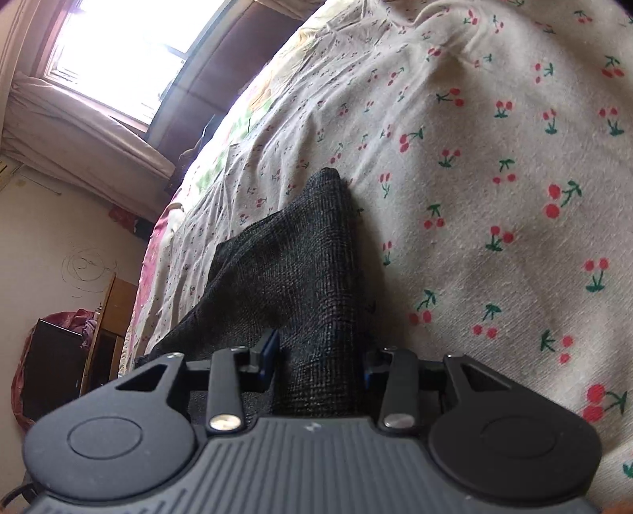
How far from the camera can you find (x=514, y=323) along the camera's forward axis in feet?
0.283

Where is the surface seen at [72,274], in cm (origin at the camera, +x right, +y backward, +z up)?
(-179.2, -162.1, -11.6)

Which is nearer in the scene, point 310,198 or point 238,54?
point 310,198

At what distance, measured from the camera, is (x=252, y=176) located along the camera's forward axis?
1.144 feet

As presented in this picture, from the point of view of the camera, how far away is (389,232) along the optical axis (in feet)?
0.474

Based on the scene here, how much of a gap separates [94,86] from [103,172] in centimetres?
79.6

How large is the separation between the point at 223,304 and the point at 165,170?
212.0 centimetres

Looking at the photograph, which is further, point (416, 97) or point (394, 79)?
point (394, 79)

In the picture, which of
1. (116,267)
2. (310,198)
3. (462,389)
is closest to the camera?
(462,389)

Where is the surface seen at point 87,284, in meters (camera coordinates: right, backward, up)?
(-1.683, -1.694, -0.186)

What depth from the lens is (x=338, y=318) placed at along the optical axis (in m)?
0.110

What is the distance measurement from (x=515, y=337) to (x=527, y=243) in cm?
3.5

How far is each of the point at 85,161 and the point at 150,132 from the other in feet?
2.067

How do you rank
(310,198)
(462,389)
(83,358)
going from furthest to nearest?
(83,358) → (310,198) → (462,389)

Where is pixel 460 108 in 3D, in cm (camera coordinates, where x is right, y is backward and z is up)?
(7.5, -12.7, 7.8)

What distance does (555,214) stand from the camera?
0.268ft

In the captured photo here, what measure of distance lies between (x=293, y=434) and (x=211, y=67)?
2178mm

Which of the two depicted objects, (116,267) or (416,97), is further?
(116,267)

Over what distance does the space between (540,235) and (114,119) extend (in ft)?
8.170

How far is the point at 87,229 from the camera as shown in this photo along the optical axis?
1.909 m

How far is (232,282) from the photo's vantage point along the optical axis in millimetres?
199

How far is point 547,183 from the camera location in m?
0.085

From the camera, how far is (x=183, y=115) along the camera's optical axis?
1820 millimetres
